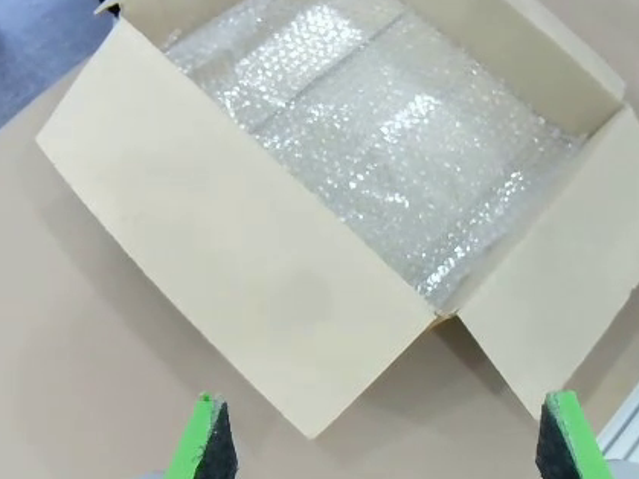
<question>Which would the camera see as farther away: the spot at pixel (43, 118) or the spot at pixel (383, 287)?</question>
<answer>The spot at pixel (43, 118)</answer>
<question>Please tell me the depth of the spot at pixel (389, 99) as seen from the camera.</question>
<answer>Approximately 498 mm</answer>
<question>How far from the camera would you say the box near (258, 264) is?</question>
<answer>Approximately 380 mm</answer>
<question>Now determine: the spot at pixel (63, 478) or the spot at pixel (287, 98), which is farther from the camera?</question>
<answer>The spot at pixel (287, 98)</answer>
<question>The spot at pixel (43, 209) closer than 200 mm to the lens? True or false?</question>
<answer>False</answer>
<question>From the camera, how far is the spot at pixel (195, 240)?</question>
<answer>Approximately 391 mm</answer>
